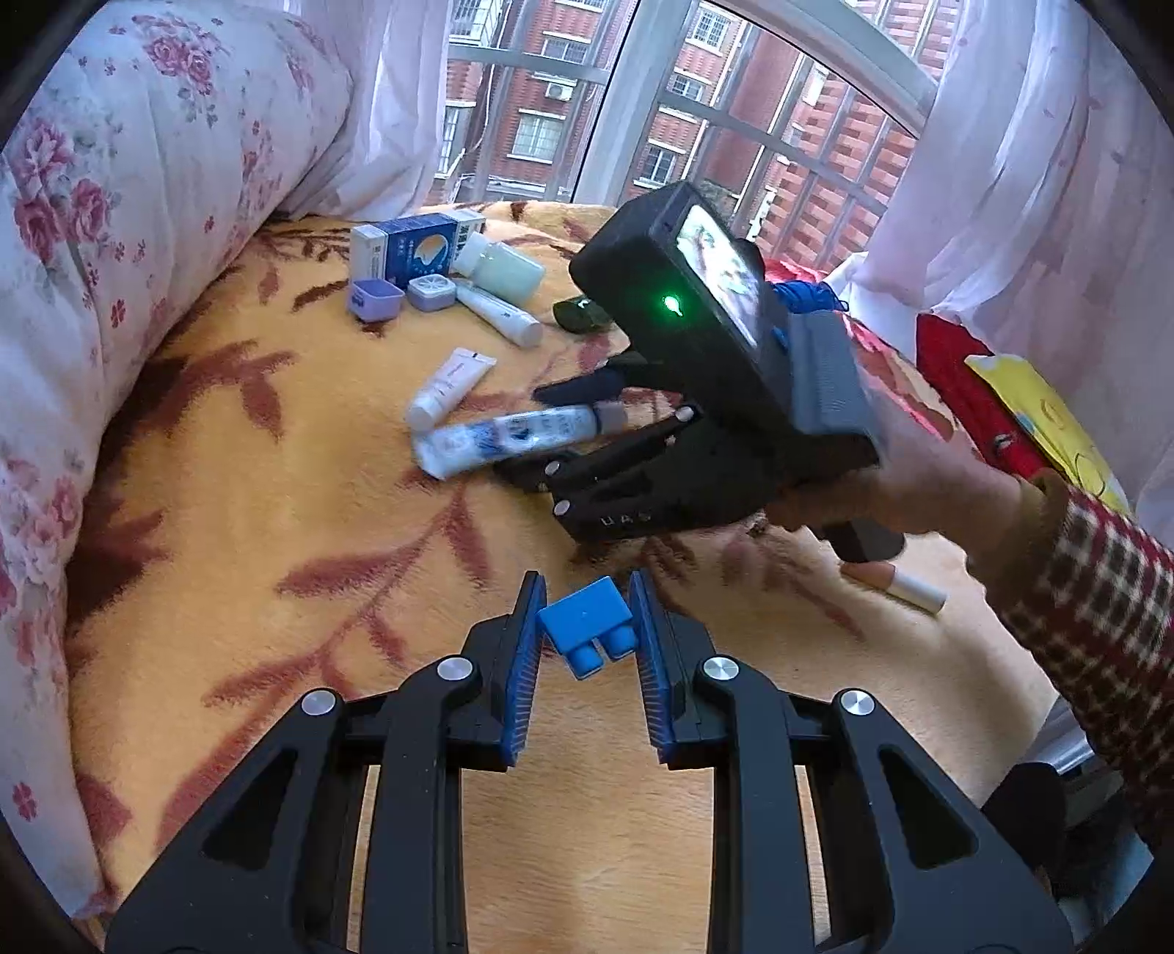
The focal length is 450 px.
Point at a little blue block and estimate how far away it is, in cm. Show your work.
Pixel: (593, 614)
Endpoints: (555, 648), (628, 607)
Apparent span = √((628 - 555)² + (648 - 607)²) = 84 px
Actual span ≈ 1.9 cm
Distance = focal length × actual span / apparent span = 450 × 1.9 / 84 = 10.2 cm
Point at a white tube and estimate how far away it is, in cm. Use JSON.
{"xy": [458, 376], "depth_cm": 23.9}
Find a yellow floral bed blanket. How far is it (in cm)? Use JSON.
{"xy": [266, 548], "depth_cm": 15.1}
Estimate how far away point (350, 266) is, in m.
0.276
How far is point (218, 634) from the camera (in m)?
0.114
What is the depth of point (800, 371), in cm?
14.2
